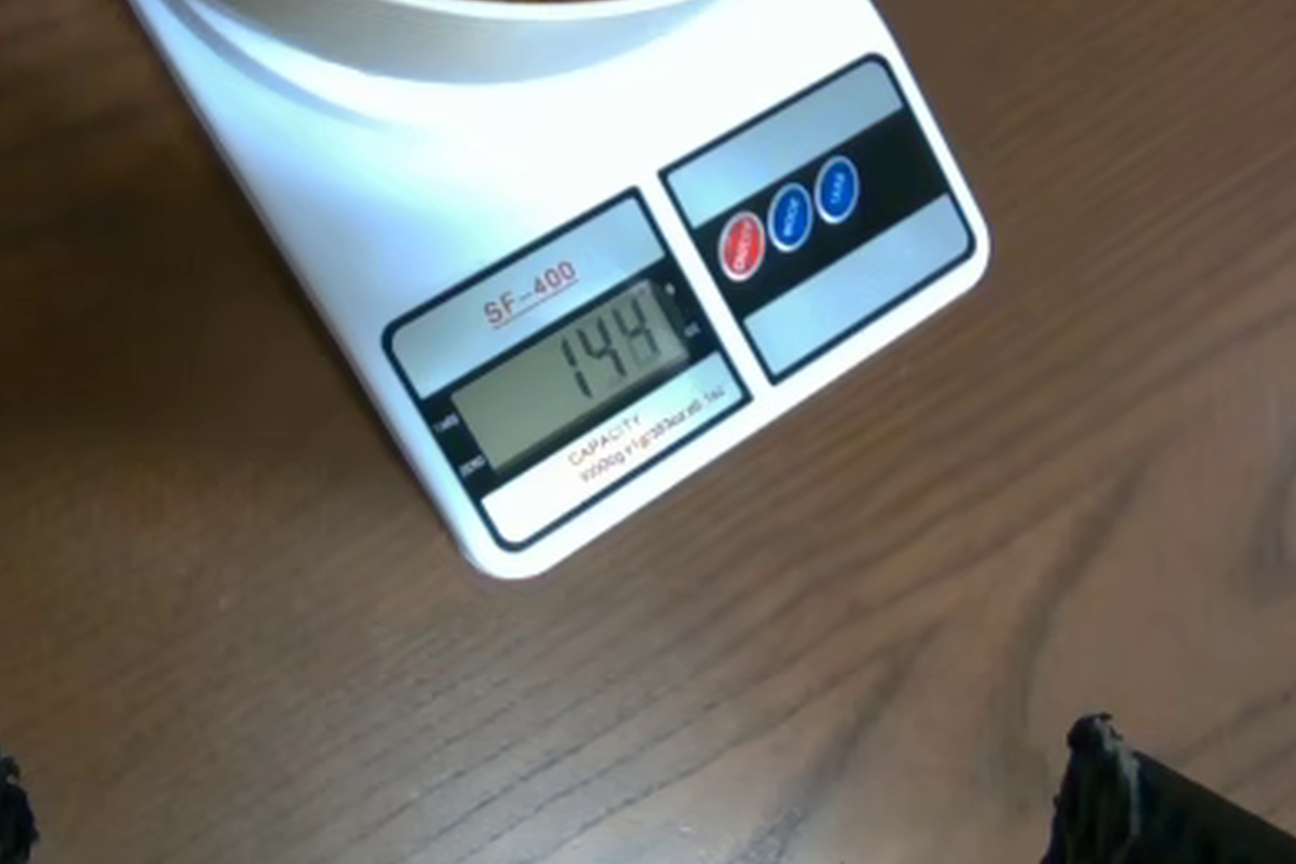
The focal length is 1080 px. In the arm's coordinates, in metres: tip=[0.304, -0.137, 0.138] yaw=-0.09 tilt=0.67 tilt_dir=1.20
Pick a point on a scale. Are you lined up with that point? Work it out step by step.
Scale: at (616, 244)
Where the gripper would land if lowered straight down: (396, 696)
Gap right in the picture ≈ 0.043 m
Gap up in the picture ≈ 0.097 m
Picture right, in the arm's axes = (cos(yaw), sin(yaw)) = (cos(-0.09), sin(-0.09)) = (0.996, -0.090)
Picture up, in the arm's axes = (-sin(yaw), cos(yaw)) = (0.090, 0.996)
Move = gap right * picture right + gap up * picture up = 0.043 * (0.996, -0.090) + 0.097 * (0.090, 0.996) = (0.052, 0.093) m
Target = tip + move = (0.304, -0.137) + (0.052, 0.093) = (0.356, -0.044) m
Distance to move = sqrt(0.052^2 + 0.093^2) = 0.107 m
Lined up (within 0.02 m)? 0.107 >= 0.02, so no
